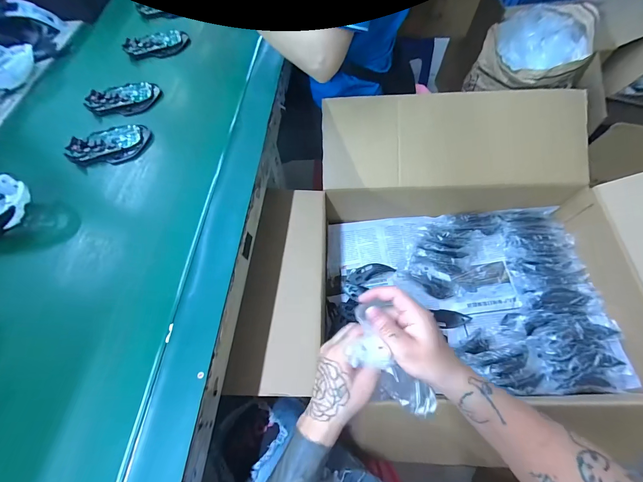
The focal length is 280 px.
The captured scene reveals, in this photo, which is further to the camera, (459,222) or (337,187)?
(459,222)

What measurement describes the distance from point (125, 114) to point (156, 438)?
0.472 meters

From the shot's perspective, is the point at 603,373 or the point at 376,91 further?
the point at 376,91

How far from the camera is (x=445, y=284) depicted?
0.551m

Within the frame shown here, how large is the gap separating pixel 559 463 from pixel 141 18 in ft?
3.128

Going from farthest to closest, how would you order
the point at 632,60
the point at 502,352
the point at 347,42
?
the point at 632,60
the point at 502,352
the point at 347,42

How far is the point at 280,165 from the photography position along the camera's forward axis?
0.534m

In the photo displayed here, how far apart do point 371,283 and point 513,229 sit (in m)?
0.319

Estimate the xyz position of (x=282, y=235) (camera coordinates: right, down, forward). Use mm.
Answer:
(-67, -9, 485)

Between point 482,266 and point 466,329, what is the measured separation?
137 millimetres

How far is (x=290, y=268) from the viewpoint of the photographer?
18.19 inches

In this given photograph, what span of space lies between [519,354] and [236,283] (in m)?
0.482

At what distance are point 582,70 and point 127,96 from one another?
1459 millimetres

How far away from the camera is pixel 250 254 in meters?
0.396

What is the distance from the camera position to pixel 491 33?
34.50 inches

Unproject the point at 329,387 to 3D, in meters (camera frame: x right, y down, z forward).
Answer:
(0.009, 0.166, 0.322)

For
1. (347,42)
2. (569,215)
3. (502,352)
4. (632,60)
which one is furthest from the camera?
(632,60)

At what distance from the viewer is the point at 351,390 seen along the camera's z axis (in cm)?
31.7

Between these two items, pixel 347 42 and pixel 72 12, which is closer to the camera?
pixel 347 42

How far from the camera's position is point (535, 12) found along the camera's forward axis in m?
0.920

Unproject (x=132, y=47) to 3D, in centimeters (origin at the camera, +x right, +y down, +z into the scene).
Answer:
(-35.2, -36.0, 52.5)

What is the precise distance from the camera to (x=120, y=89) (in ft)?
1.569

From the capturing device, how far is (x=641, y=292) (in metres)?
0.443
